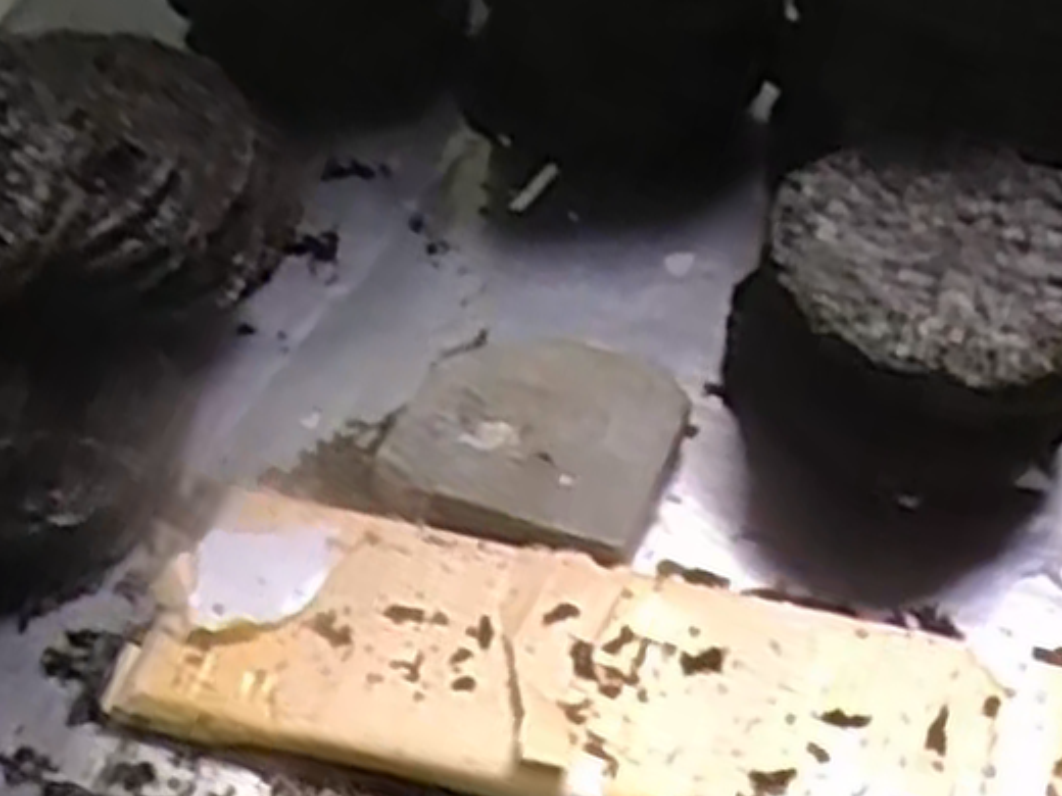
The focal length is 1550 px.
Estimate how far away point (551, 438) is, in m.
0.866
